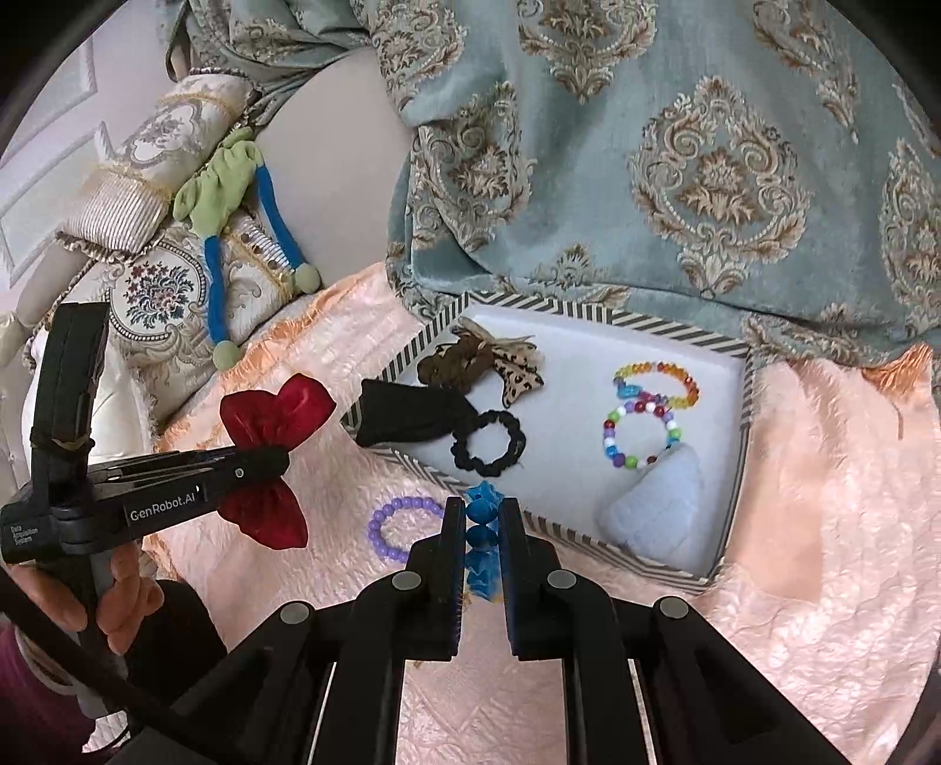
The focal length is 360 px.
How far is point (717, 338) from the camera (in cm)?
27.8
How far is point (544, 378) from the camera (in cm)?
34.4
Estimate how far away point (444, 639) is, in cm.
6.6
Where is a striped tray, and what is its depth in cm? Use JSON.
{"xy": [563, 476], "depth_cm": 27.0}
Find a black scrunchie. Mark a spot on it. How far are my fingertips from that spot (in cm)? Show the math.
Where the fingertips would meet: pixel (477, 517), depth ≈ 12.9 cm
Black scrunchie: pixel (517, 439), depth ≈ 29.5 cm
Forward = object depth - fingertip depth = 29.5 - 12.9 = 16.6 cm
Right of the fingertips ≈ 3.5 cm
Down from the fingertips ≈ -1.9 cm
Straight-line distance = √(forward² + right² + down²) = √(16.6² + 3.5² + (-1.9)²) = 17.1 cm
